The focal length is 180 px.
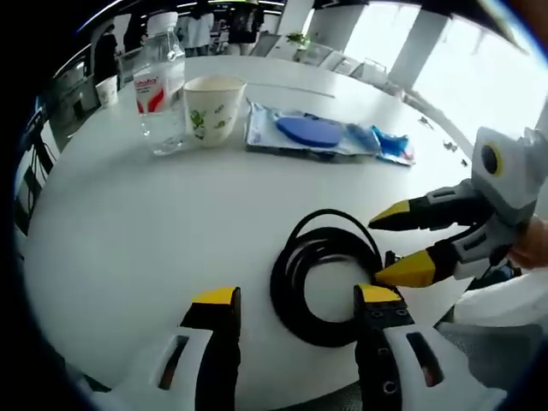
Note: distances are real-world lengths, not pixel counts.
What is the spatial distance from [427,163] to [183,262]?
55.8 cm

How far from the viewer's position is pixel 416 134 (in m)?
0.527

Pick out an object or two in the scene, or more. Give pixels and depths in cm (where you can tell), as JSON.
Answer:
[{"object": "paper cup", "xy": [212, 108], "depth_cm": 15.8}, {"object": "white tabletop", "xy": [171, 223], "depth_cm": 14.1}, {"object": "clear water bottle", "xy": [161, 86]}, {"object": "smaller blue packet", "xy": [394, 145], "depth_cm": 32.5}]

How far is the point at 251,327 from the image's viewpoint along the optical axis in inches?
4.43

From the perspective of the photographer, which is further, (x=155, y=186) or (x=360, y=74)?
(x=360, y=74)

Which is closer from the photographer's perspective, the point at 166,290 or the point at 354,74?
the point at 166,290

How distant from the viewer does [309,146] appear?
0.815 ft

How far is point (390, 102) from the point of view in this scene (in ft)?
2.539

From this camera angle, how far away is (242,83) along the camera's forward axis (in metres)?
0.169

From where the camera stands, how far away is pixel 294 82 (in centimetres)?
45.9

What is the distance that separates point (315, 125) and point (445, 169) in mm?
503

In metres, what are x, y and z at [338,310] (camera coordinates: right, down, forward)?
(0.040, 0.084, 0.134)

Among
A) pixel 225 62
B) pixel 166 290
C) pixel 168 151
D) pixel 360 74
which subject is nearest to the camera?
pixel 166 290

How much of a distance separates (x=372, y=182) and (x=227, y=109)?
0.714 ft

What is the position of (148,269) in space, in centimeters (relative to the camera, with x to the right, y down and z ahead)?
(-12.0, 4.8, 11.1)

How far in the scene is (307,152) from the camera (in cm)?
24.5

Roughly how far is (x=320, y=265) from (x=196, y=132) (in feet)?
0.661

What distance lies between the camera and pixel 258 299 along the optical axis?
0.126 m
